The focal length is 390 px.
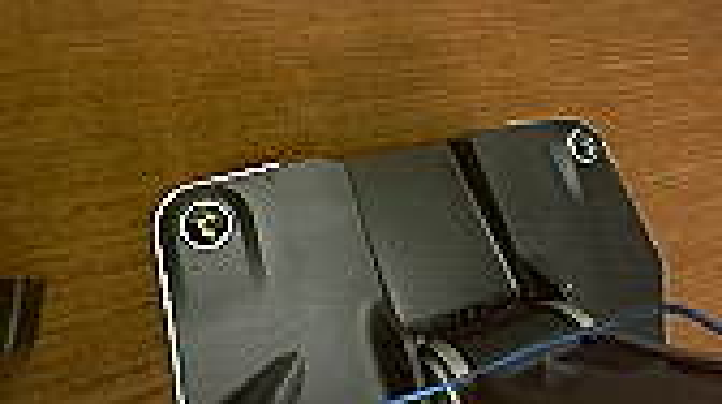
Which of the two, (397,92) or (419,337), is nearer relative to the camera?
(419,337)

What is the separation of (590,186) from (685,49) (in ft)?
2.552

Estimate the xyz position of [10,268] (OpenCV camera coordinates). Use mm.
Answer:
(-551, 105, 612)

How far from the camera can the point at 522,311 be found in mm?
435

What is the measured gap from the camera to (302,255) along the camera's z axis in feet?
1.462

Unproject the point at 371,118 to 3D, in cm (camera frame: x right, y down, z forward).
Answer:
(1.9, -14.9, 69.3)

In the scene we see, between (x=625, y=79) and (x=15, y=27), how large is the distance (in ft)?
4.233

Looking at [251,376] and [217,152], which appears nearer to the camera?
[251,376]

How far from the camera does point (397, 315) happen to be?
472 mm

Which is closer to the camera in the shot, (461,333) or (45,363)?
(461,333)

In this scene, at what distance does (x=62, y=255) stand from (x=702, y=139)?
1.427 m

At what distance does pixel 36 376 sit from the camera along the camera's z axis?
0.593 m

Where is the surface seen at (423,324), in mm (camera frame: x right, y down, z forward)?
(76, 149, 474)

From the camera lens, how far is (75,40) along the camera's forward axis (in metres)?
0.690

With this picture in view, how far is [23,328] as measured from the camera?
571 millimetres

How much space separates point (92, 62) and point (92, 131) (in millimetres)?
122

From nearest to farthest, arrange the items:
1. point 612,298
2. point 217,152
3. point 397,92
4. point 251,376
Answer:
point 251,376 → point 612,298 → point 217,152 → point 397,92

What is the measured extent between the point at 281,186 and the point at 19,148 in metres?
0.524

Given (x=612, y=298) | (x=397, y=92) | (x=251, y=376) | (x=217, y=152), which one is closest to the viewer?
(x=251, y=376)

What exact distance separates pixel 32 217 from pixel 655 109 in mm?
1341

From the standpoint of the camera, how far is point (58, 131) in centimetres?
68.9

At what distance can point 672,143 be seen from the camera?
0.965 meters

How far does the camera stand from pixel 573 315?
0.410m
